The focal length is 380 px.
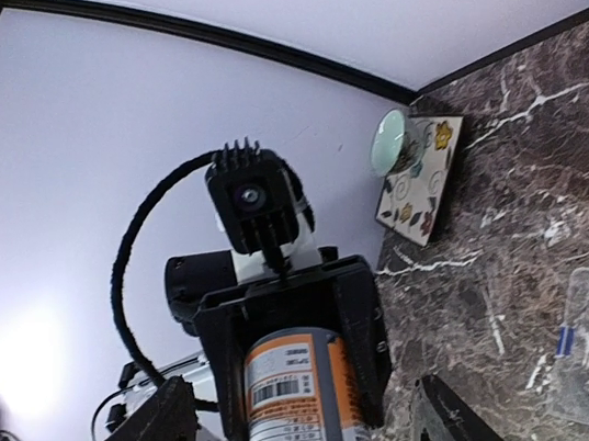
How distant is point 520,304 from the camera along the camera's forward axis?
1.135ft

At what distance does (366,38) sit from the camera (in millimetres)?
586

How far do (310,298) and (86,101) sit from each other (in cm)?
66.0

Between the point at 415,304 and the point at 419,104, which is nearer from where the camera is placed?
the point at 415,304

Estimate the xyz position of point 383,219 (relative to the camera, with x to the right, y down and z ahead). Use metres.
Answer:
(0.166, -0.001, 0.688)

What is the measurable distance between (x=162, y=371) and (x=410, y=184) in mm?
489

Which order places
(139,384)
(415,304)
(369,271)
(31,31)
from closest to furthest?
1. (369,271)
2. (139,384)
3. (415,304)
4. (31,31)

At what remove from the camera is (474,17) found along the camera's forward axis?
1.391 feet

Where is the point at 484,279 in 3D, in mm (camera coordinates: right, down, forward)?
(230, 73, 414)

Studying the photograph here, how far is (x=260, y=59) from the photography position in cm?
70.1

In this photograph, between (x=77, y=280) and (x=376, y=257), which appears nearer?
(x=77, y=280)

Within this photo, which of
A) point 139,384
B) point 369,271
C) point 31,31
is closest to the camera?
point 369,271

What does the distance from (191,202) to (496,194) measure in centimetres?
51.8

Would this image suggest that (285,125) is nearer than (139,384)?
No

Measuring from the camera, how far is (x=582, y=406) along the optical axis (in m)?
0.233

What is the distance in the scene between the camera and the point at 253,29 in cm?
64.7

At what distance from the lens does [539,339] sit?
30.8 centimetres

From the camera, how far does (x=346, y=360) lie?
0.503 feet

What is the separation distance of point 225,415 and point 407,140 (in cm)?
51.6

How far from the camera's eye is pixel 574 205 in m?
0.301

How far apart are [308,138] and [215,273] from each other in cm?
49.8

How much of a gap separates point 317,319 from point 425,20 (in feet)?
1.576

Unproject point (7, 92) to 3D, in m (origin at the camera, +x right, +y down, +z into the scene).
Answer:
(-0.597, -0.257, 0.589)
